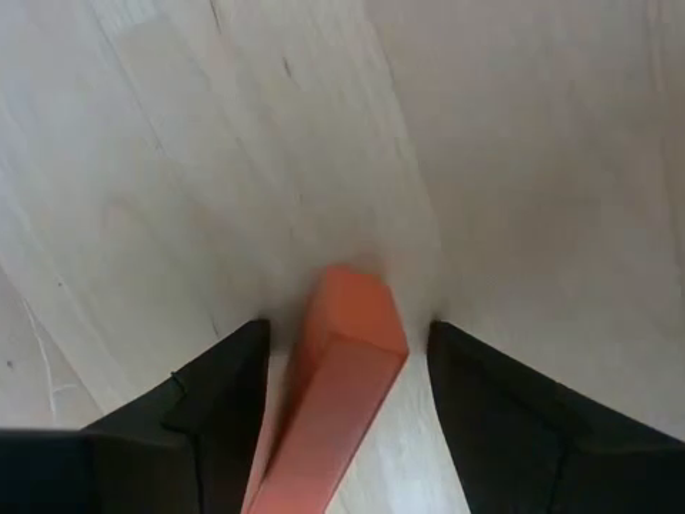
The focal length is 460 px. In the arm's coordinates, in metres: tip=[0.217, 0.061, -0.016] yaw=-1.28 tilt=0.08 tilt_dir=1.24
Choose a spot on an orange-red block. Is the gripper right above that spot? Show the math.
Orange-red block: pixel (353, 350)
Going straight down, the gripper lands at: (351, 342)
Error right in the image ≈ -0.001 m
Error up in the image ≈ 0.012 m
Image right, in the arm's axes = (cos(yaw), sin(yaw)) = (cos(-1.28), sin(-1.28)) = (0.287, -0.958)
Image up, in the arm's axes = (-sin(yaw), cos(yaw)) = (0.958, 0.287)
Move = error right * image right + error up * image up = -0.001 * (0.287, -0.958) + 0.012 * (0.958, 0.287) = (0.011, 0.004) m
New position = tip + move = (0.217, 0.061) + (0.011, 0.004) = (0.228, 0.065) m
Length of the move = sqrt(0.011^2 + 0.004^2) = 0.012 m
Lined up (within 0.02 m)? 0.012 < 0.02, so yes
